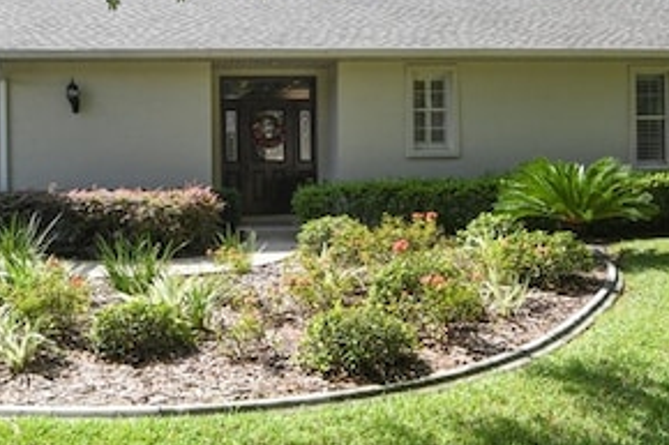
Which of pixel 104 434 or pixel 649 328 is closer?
pixel 104 434

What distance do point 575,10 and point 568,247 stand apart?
349 inches

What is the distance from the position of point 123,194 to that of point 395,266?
17.8 ft

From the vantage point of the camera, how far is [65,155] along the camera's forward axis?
12.7 meters

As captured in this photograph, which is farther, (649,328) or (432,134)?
(432,134)

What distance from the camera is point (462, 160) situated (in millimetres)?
13637

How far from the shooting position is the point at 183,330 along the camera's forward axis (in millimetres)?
5794

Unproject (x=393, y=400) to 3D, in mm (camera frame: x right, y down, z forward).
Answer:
(354, 1106, 4888)

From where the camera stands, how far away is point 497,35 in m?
13.4

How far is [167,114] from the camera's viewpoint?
42.3 ft

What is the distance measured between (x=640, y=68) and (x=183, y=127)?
832cm

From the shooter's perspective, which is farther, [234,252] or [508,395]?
[234,252]

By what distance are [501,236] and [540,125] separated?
17.8ft

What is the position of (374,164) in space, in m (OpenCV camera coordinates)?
(0.68, -1.04, 13.35)

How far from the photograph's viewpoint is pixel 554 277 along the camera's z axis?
7904 mm

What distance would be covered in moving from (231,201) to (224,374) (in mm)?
7154

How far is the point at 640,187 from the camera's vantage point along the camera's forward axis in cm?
1154

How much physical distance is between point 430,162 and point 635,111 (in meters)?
3.90

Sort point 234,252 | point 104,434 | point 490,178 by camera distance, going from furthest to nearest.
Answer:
1. point 490,178
2. point 234,252
3. point 104,434

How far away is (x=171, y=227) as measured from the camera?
10.7 meters

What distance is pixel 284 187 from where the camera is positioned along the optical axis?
47.5ft

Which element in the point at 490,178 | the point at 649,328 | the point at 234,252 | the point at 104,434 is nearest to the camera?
the point at 104,434

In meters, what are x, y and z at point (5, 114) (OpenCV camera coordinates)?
(-5.66, -1.87, 12.42)
